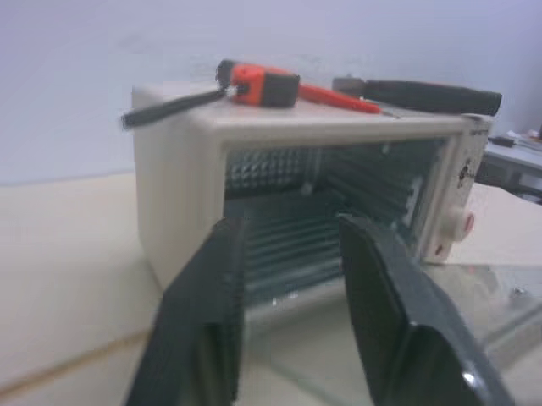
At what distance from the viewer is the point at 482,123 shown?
0.964 ft

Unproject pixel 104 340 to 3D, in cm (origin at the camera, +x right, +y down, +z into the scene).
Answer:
(-13.0, 10.7, 25.9)

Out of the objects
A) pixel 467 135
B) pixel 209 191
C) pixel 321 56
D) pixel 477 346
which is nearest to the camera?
pixel 477 346

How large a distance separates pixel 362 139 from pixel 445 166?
0.462 ft

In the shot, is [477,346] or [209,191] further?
[209,191]

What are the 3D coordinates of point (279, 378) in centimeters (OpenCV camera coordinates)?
(0.6, 12.8, 24.3)

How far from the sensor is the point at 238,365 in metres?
0.069

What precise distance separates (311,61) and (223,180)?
57.7 cm

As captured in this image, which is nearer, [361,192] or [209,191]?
[209,191]

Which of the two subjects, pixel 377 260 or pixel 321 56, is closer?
pixel 377 260

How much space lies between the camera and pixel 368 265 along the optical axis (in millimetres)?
72

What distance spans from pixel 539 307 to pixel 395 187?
200 mm

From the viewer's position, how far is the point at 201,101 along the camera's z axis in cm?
20.5

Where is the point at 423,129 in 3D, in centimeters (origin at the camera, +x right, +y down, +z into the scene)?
(11.6, -5.7, 25.3)

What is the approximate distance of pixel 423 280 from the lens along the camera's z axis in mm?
65

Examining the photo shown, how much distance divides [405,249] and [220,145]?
0.426ft

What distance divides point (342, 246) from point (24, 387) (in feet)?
0.821

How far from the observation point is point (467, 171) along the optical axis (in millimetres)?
325

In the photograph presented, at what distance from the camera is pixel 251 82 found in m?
0.239

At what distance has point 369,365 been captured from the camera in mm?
71

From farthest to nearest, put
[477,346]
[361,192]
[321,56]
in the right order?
[321,56], [361,192], [477,346]

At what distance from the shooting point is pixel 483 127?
0.981 feet
